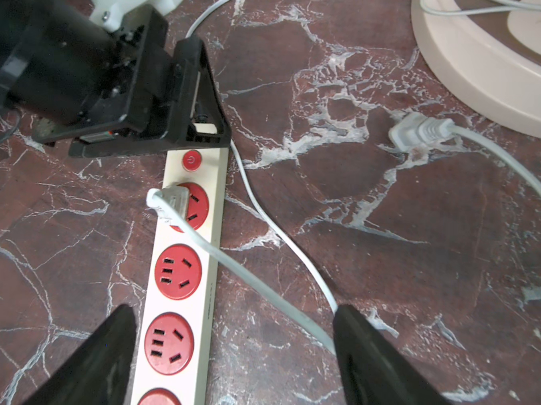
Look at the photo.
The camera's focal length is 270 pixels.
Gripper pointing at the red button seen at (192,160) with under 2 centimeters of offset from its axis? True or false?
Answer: False.
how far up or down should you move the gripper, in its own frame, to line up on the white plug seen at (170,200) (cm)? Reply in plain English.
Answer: You'd move 2.2 centimeters down.
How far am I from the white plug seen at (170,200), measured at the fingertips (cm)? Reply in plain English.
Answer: Approximately 11.6 centimeters.
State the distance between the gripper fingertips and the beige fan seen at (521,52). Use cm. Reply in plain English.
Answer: roughly 26.4 centimeters
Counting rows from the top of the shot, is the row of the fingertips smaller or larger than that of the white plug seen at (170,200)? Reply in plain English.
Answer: The row number is larger for the fingertips.
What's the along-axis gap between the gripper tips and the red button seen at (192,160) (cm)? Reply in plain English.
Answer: Roughly 14.1 centimeters.
